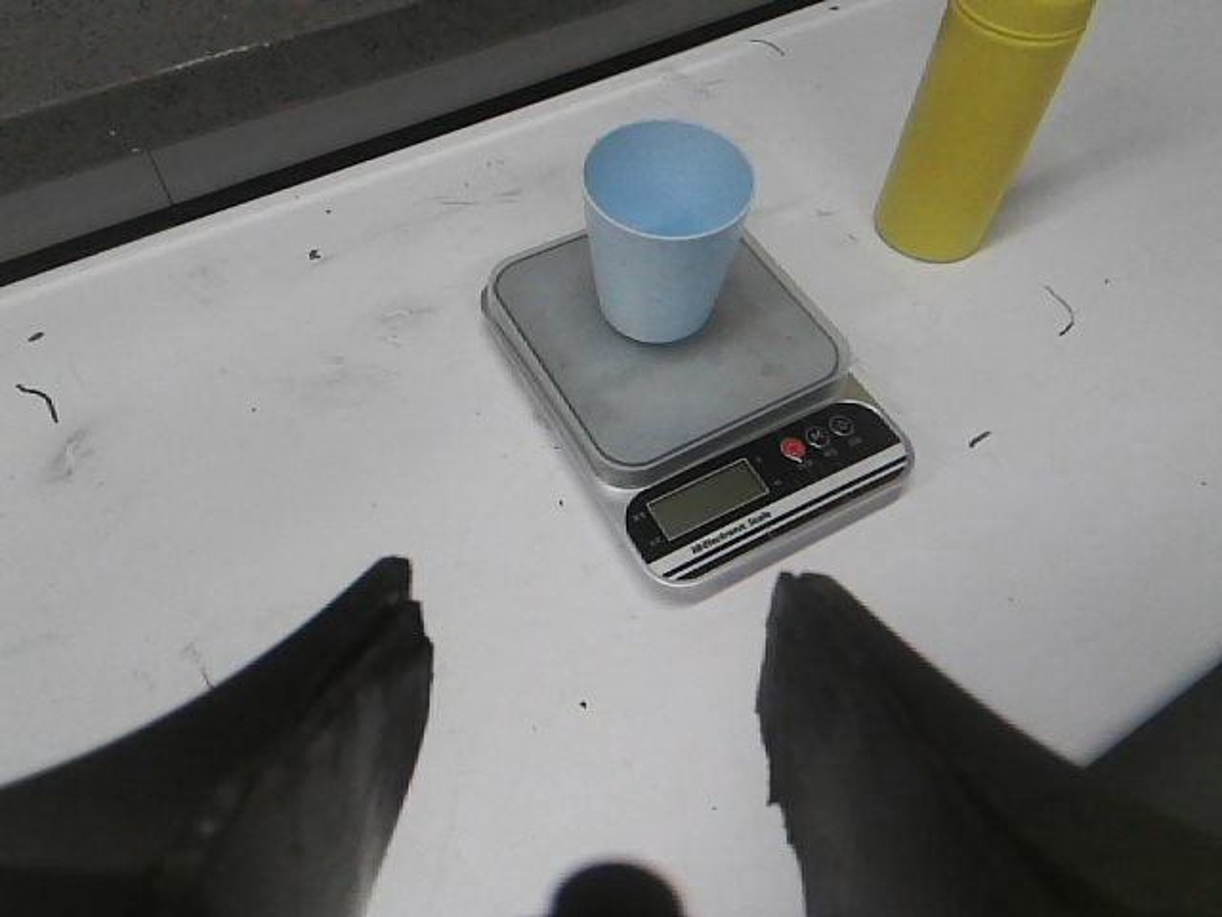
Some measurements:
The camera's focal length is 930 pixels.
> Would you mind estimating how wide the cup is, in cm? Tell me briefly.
6.5cm
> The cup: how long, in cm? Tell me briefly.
9.9cm end to end.
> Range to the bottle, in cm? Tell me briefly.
Close to 43.6cm.
